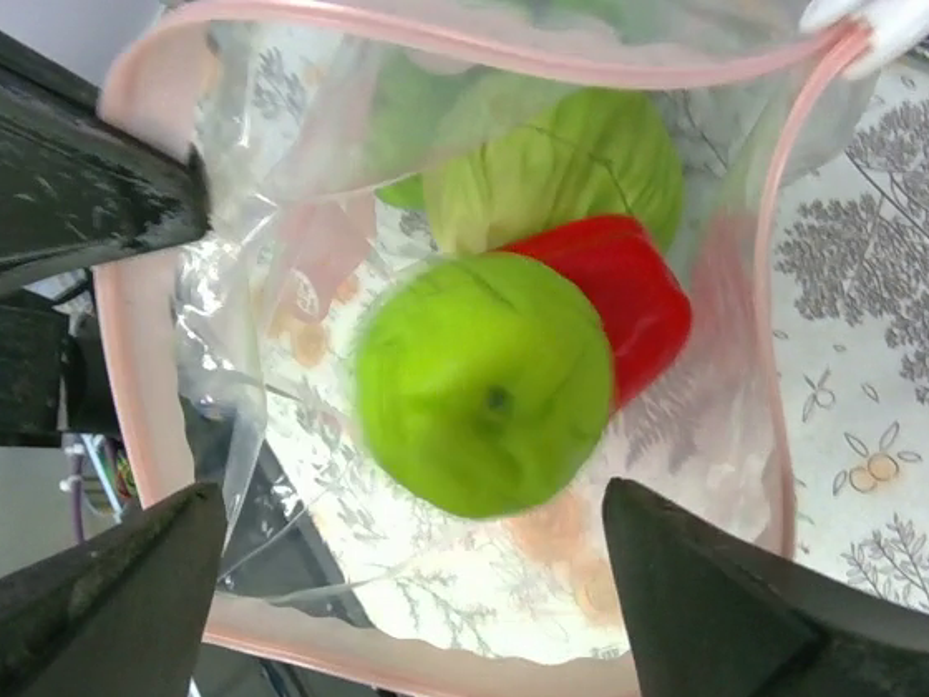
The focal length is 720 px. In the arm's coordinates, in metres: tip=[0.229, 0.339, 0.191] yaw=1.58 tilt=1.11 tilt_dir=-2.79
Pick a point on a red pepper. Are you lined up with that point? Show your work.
Red pepper: at (598, 249)
Going straight down, the gripper lands at: (667, 494)
Gap right in the picture: about 0.009 m, after correcting for the viewing angle (in raw pixels, the point is left of the landing spot)
Gap up in the picture: about 0.078 m
Picture right, in the arm's axes = (cos(yaw), sin(yaw)) = (cos(1.58), sin(1.58)) = (-0.009, 1.000)
Picture up, in the arm's axes = (-sin(yaw), cos(yaw)) = (-1.000, -0.009)
Move = gap right * picture right + gap up * picture up = 0.009 * (-0.009, 1.000) + 0.078 * (-1.000, -0.009) = (-0.078, 0.008) m
Target = tip + move = (0.229, 0.339) + (-0.078, 0.008) = (0.151, 0.347) m
Distance to move = sqrt((-0.078)^2 + 0.008^2) = 0.078 m
Lined up (within 0.02 m)? 0.078 >= 0.02, so no
